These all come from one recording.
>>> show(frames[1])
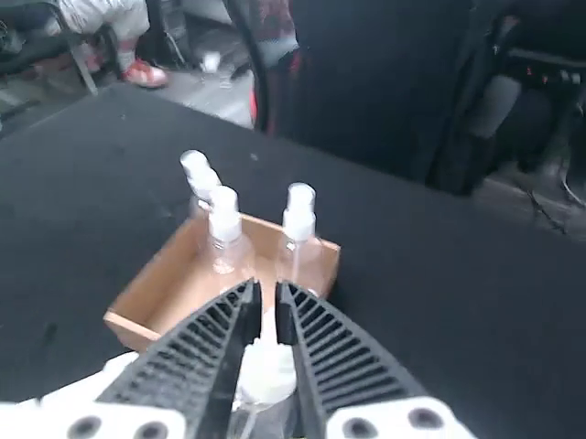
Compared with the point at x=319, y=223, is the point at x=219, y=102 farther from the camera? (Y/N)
Y
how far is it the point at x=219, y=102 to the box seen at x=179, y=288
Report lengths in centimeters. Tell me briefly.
I'd say 165.4 cm.
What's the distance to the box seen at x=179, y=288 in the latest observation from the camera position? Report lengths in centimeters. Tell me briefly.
41.0 cm, roughly.
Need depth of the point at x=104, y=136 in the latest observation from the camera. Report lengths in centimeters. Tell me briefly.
57.9 cm, roughly.
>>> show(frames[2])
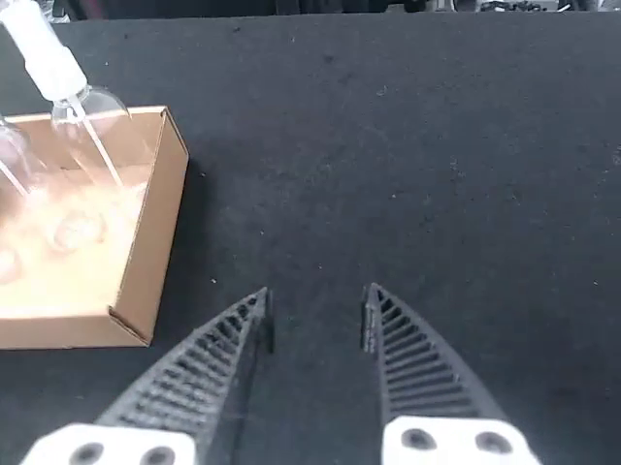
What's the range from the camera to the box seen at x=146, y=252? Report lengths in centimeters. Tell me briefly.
25.9 cm.
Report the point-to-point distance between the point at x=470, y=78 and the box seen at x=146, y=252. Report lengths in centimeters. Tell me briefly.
Looks like 26.1 cm.
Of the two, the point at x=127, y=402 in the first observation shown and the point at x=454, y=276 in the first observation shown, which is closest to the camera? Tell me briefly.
That's the point at x=127, y=402 in the first observation shown.
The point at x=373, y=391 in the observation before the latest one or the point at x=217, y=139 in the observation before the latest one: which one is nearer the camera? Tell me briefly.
The point at x=373, y=391 in the observation before the latest one is in front.
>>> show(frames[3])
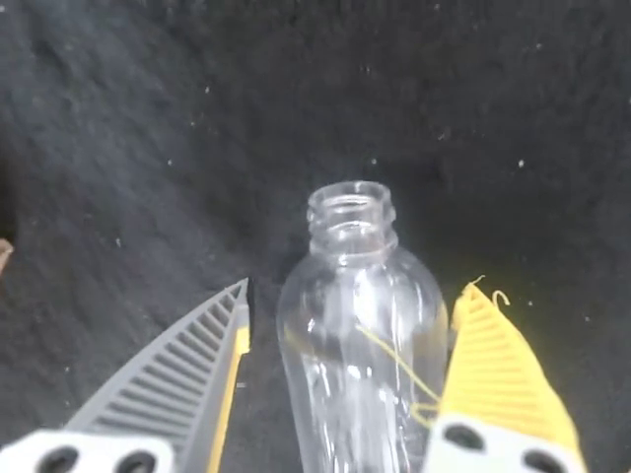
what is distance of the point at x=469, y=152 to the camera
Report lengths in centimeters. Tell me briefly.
That's 12.3 cm.
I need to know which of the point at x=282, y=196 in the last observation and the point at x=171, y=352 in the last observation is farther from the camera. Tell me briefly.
Farther: the point at x=282, y=196 in the last observation
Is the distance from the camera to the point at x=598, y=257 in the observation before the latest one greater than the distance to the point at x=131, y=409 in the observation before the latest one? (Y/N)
Y
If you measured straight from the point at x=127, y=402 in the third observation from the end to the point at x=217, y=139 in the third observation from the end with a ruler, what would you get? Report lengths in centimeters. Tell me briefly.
Around 51.3 cm.
